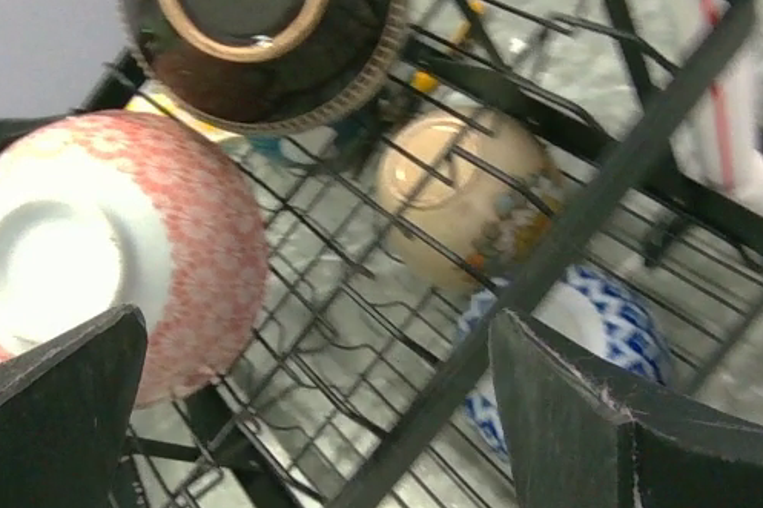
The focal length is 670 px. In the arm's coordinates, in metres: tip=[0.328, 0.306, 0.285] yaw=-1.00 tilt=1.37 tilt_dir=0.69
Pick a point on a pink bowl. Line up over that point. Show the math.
Pink bowl: at (111, 217)
Going straight down, the gripper lands at: (591, 466)
Gap right in the image ≈ -0.080 m
Gap up in the image ≈ 0.050 m
Image right, in the arm's axes = (cos(yaw), sin(yaw)) = (cos(-1.00), sin(-1.00)) = (0.540, -0.841)
Image up, in the arm's axes = (-sin(yaw), cos(yaw)) = (0.841, 0.540)
Move = gap right × image right + gap up × image up = -0.080 × (0.540, -0.841) + 0.050 × (0.841, 0.540) = (-0.001, 0.094) m
Goal = tip + move = (0.328, 0.306) + (-0.001, 0.094) = (0.327, 0.400) m
Distance to move = √((-0.001)² + 0.094²) = 0.094 m
Lined up already (within 0.02 m)? 0.094 ≥ 0.02, so no
